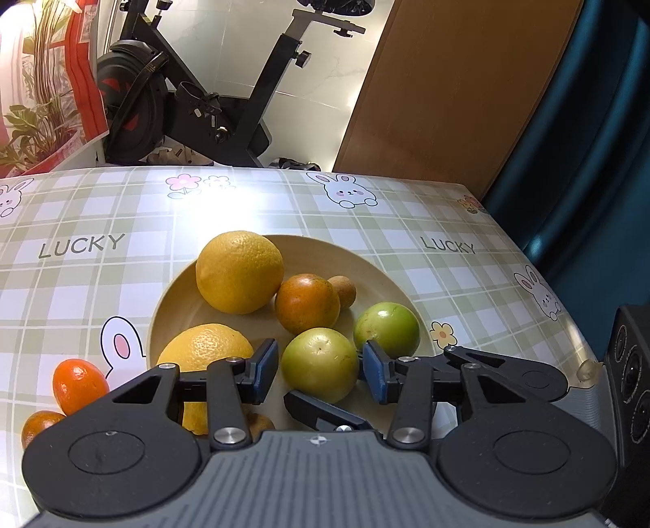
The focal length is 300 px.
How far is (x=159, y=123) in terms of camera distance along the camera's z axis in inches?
33.44

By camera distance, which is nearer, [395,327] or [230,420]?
[230,420]

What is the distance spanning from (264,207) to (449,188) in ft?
1.16

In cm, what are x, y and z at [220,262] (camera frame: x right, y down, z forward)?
(-5.8, -0.7, 17.1)

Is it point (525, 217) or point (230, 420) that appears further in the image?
point (525, 217)

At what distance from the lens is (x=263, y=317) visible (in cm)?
21.2

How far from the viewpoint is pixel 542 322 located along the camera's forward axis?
30.8 cm

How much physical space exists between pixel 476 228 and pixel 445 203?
6.1 cm

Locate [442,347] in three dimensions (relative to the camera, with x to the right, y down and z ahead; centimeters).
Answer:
(10.6, 6.2, 24.3)

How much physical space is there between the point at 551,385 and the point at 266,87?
0.90 m

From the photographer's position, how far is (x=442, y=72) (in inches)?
15.70

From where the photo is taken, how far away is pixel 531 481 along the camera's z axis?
3.7cm

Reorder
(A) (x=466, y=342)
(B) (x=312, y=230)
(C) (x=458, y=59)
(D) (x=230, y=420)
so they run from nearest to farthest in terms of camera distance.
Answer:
1. (D) (x=230, y=420)
2. (A) (x=466, y=342)
3. (B) (x=312, y=230)
4. (C) (x=458, y=59)

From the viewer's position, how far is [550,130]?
379 mm

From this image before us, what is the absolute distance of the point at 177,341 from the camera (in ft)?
0.47

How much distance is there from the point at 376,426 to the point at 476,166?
523mm

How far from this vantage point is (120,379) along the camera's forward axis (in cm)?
15.5

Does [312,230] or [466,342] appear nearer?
[466,342]

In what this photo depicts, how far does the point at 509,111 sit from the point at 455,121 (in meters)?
0.11

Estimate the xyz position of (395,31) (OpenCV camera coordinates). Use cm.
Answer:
(12.3, -40.1, 36.8)

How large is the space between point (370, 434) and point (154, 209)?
0.28 m

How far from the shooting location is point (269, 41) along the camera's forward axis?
33.64 inches

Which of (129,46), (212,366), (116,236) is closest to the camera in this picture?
(212,366)
